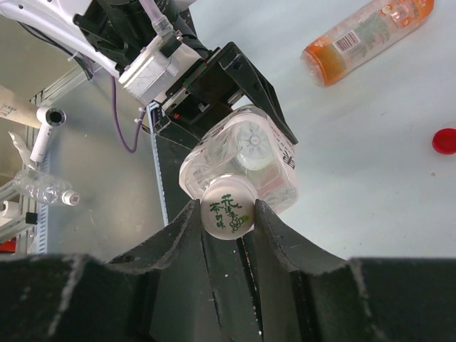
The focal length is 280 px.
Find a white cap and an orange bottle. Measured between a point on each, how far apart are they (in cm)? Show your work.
White cap: pixel (228, 212), depth ≈ 14.2 cm
Orange bottle: pixel (363, 32), depth ≈ 39.0 cm
Offset in the image plane ≈ 28.9 cm
Depth offset = 39.0 - 14.2 = 24.8 cm
Distance = √(offset in the image plane² + depth offset²) = √(28.9² + 24.8²) = 38.1 cm
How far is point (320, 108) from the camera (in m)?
0.440
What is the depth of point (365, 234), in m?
0.360
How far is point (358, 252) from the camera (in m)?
0.357
